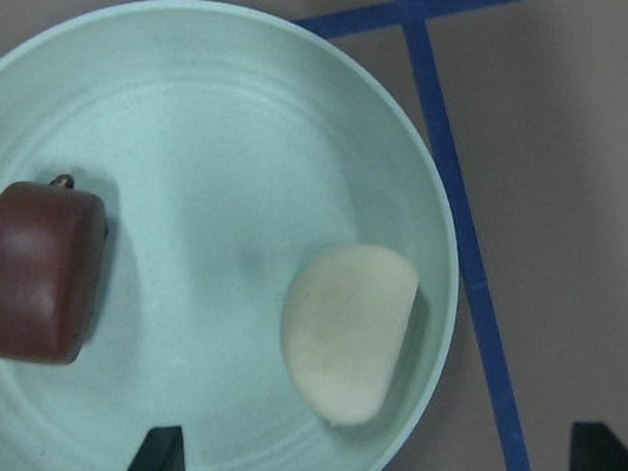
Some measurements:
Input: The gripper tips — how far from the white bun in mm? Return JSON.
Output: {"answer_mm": 60}
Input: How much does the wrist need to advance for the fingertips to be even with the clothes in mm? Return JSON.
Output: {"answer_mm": null}
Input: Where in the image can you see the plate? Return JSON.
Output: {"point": [223, 140]}
